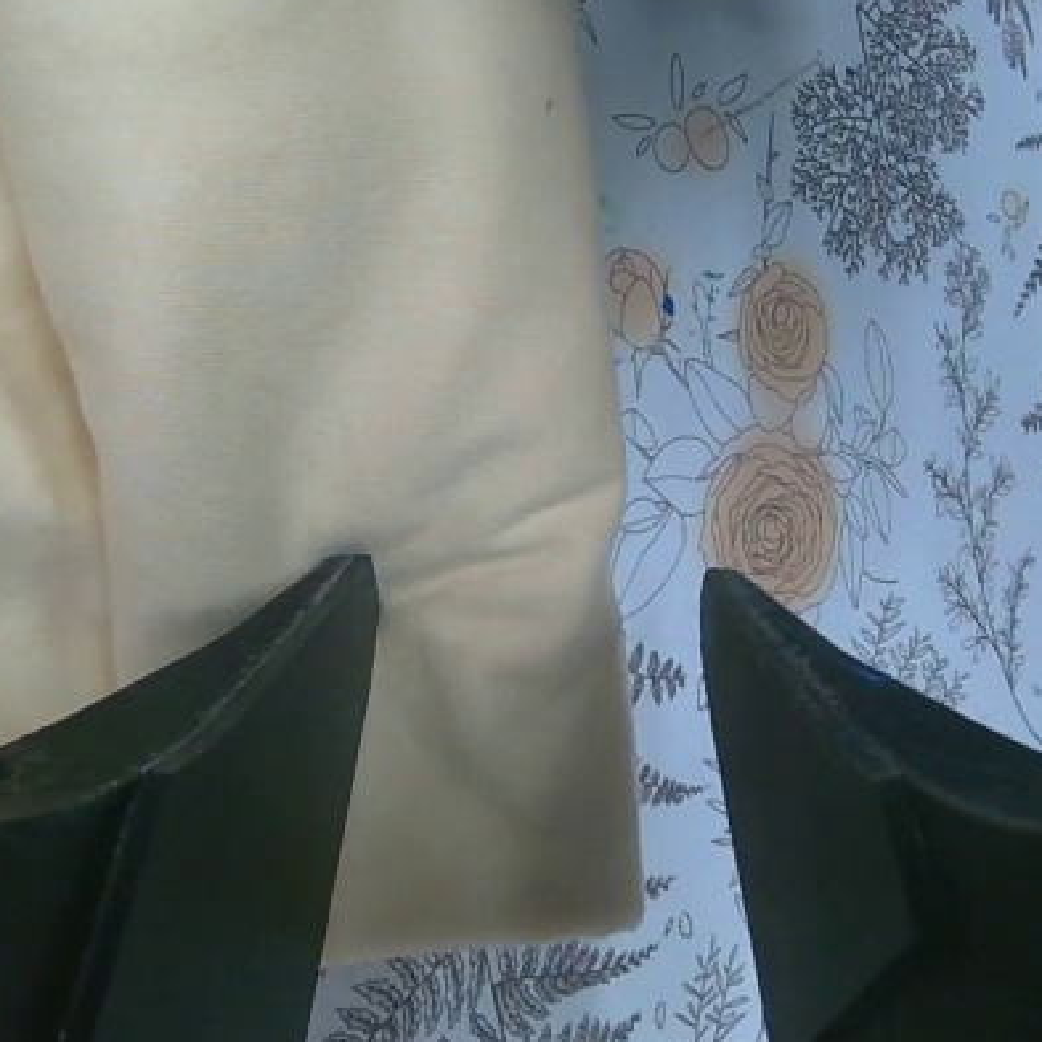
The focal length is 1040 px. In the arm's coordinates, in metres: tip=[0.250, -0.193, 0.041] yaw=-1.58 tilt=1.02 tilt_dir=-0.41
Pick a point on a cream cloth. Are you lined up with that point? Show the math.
Cream cloth: at (157, 258)
Going straight down, the gripper lands at: (531, 591)
Offset right in the image ≈ -0.052 m
Offset up in the image ≈ 0.041 m
Image right, in the arm's axes = (cos(yaw), sin(yaw)) = (cos(-1.58), sin(-1.58)) = (-0.009, -1.000)
Image up, in the arm's axes = (-sin(yaw), cos(yaw)) = (1.000, -0.009)
Move = offset right × image right + offset up × image up = -0.052 × (-0.009, -1.000) + 0.041 × (1.000, -0.009) = (0.041, 0.052) m
Goal = tip + move = (0.250, -0.193) + (0.041, 0.052) = (0.291, -0.141) m
Length of the move = √(0.041² + 0.052²) = 0.066 m
Lined up (within 0.02 m)? 0.066 ≥ 0.02, so no
